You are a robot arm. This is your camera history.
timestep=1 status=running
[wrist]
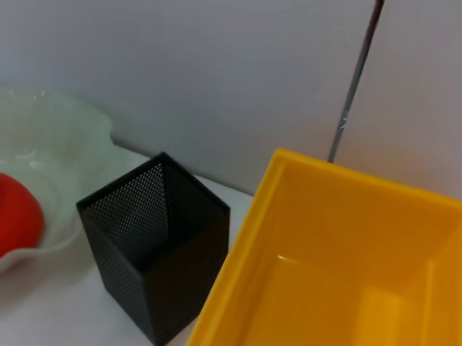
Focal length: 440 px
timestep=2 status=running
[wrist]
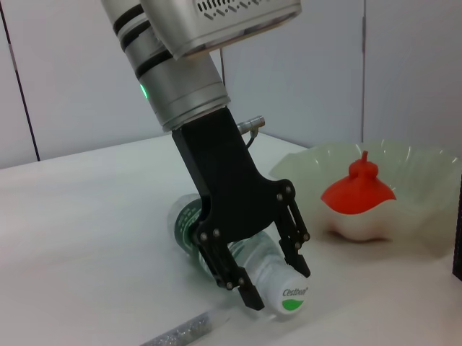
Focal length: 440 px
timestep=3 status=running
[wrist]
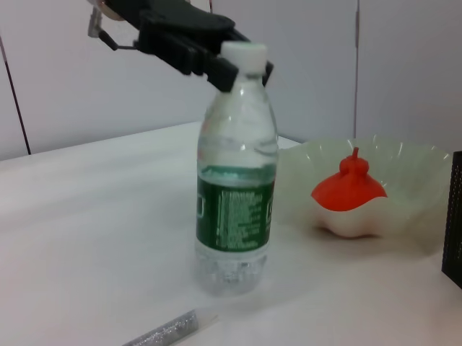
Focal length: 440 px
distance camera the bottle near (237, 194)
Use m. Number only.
0.325
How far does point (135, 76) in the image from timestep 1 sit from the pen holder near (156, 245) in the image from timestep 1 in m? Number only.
0.155
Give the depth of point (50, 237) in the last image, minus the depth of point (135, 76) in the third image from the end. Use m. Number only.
0.096
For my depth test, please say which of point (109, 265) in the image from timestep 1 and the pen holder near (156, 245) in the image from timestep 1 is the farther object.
pen holder near (156, 245) in the image from timestep 1
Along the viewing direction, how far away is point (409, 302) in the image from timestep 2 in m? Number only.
0.353
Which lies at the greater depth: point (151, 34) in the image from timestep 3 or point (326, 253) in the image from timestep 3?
point (326, 253) in the image from timestep 3
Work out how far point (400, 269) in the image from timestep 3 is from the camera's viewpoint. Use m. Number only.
0.391
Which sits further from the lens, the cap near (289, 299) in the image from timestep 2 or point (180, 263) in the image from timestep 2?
point (180, 263) in the image from timestep 2
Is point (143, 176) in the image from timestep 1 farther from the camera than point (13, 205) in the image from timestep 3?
nope
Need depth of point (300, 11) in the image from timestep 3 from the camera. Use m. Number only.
0.688
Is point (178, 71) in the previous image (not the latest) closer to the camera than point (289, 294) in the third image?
yep
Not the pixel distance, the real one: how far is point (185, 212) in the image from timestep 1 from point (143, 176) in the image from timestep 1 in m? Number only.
0.047
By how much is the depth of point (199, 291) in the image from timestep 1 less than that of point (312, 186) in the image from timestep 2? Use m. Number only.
0.222
